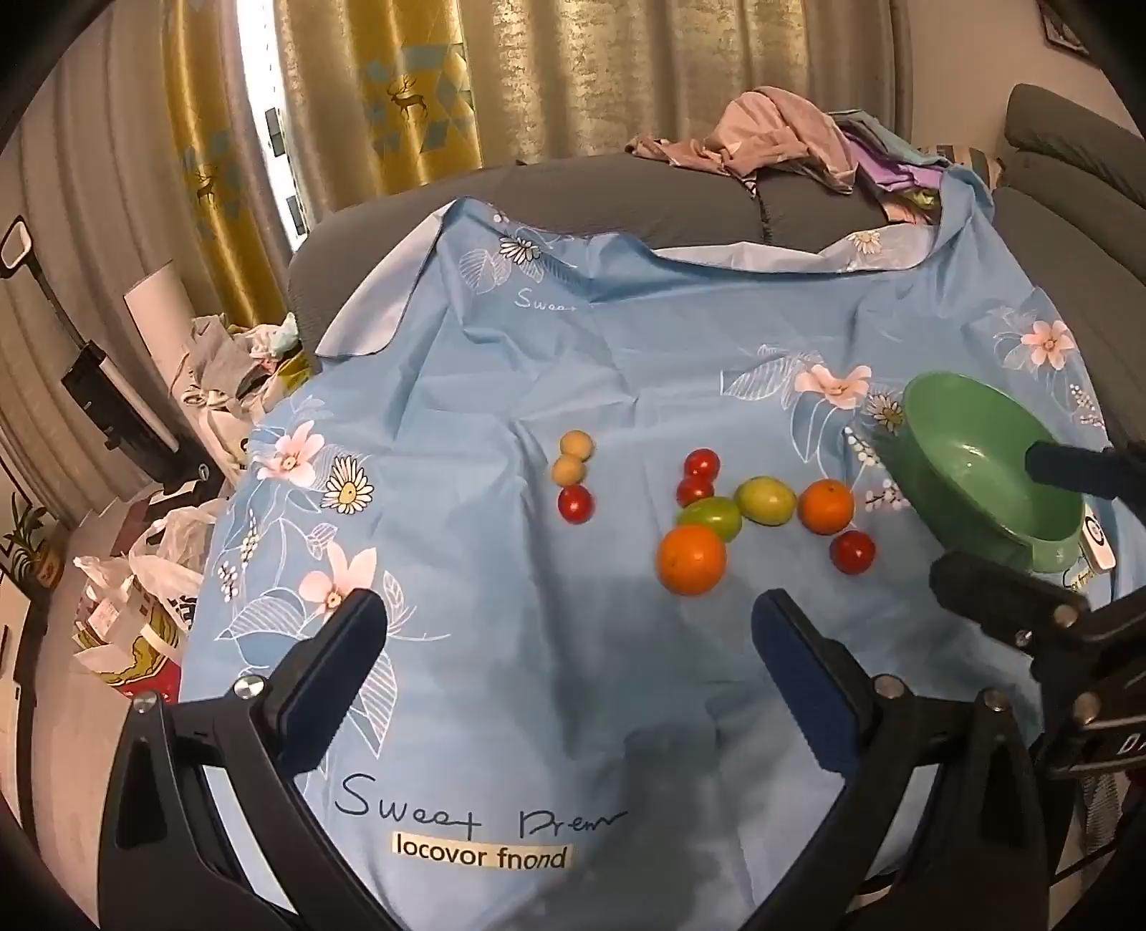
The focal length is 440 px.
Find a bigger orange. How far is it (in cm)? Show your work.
Pixel: (690, 554)
Edges: (691, 525), (691, 595)
Size in pixels = 595 - 525 = 70 px
True size: about 4.4 cm
Distance = focal length * true size / size in pixels = 440 * 4.4 / 70 = 27.7 cm
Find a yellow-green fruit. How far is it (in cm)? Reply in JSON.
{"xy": [761, 499], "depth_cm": 29.4}
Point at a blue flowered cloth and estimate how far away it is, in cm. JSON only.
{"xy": [563, 741], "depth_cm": 21.1}
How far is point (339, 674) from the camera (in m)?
0.078
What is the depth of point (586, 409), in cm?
38.2
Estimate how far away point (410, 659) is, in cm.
25.6
